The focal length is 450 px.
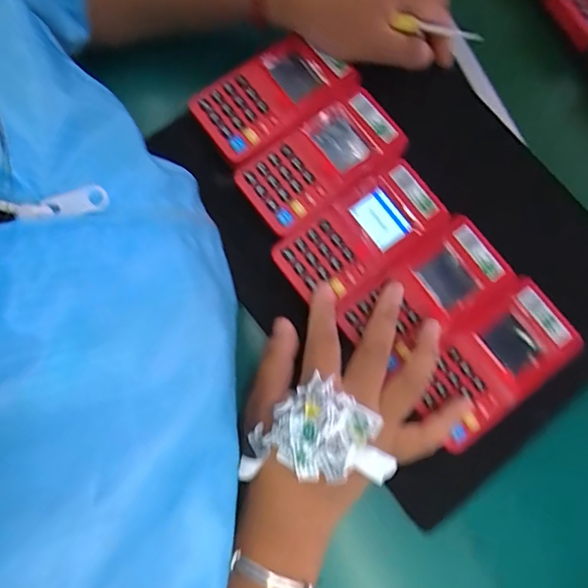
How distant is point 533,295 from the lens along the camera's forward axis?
1.013 feet

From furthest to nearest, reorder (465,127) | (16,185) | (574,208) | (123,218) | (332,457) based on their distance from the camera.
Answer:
(465,127), (574,208), (332,457), (123,218), (16,185)

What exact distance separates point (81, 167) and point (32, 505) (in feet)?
0.449

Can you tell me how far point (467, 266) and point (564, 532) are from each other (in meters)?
0.210

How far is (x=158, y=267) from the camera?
219mm

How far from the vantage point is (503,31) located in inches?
15.26

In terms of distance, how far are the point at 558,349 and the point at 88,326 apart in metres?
0.288

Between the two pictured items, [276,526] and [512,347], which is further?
[512,347]

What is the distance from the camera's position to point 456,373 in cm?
30.5

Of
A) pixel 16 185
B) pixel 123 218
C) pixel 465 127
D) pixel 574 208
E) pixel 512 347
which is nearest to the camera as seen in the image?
pixel 16 185

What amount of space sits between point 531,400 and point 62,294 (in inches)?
11.55

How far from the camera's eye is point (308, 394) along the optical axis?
243 millimetres

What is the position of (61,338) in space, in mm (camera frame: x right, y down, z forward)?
(-93, 18, 182)

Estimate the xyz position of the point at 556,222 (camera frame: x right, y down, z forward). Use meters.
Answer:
(0.214, -0.058, 0.369)

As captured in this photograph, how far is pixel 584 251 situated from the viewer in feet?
1.215

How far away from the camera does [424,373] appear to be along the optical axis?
27.8 cm

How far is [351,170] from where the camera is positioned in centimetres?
32.7

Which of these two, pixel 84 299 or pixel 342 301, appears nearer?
pixel 84 299

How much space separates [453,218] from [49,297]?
10.14 inches

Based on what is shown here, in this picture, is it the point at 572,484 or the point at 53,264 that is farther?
the point at 572,484

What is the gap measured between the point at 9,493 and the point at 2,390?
3.6 centimetres

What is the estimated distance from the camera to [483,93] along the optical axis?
1.187 feet

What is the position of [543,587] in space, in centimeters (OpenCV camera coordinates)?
(18.0, 21.2, 32.7)
